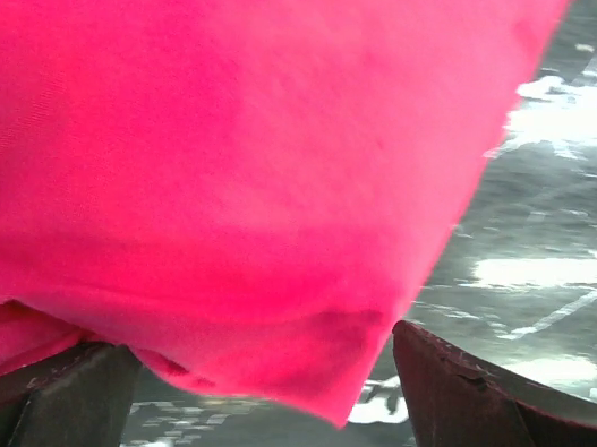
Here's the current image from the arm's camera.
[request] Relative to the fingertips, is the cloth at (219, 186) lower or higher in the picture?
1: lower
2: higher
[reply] 2: higher
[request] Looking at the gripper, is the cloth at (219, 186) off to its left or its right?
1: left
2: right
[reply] 1: left
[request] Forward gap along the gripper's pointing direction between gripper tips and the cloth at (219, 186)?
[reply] 0.7 cm
